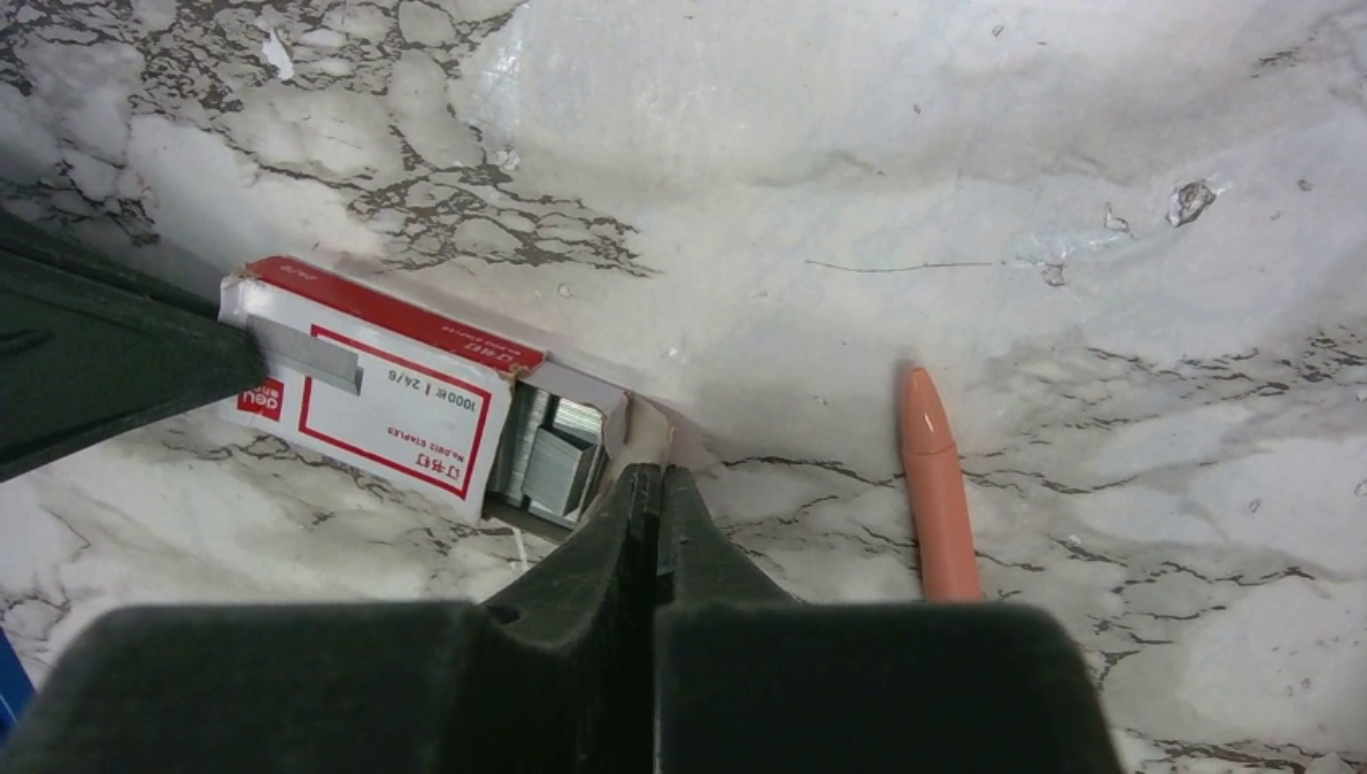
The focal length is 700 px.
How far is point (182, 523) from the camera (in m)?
0.196
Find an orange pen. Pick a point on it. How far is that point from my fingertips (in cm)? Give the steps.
Where the fingertips would meet: pixel (662, 480), depth ≈ 14.9 cm
Orange pen: pixel (951, 584), depth ≈ 14.9 cm
Ahead = object depth - fingertip depth = 14.9 - 14.9 = 0.0 cm
Right of the fingertips ≈ 6.2 cm
Down from the fingertips ≈ 2.3 cm
Distance = √(ahead² + right² + down²) = √(0.0² + 6.2² + 2.3²) = 6.6 cm
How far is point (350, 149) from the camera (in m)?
0.152
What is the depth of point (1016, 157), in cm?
12.9
